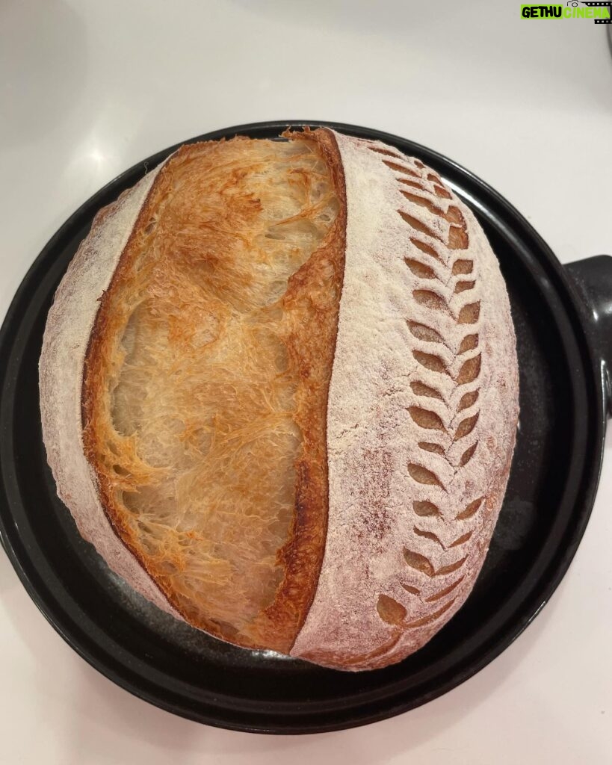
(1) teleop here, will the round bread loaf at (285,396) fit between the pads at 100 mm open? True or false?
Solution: false
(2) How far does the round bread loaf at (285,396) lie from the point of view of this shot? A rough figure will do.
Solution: ~12 in
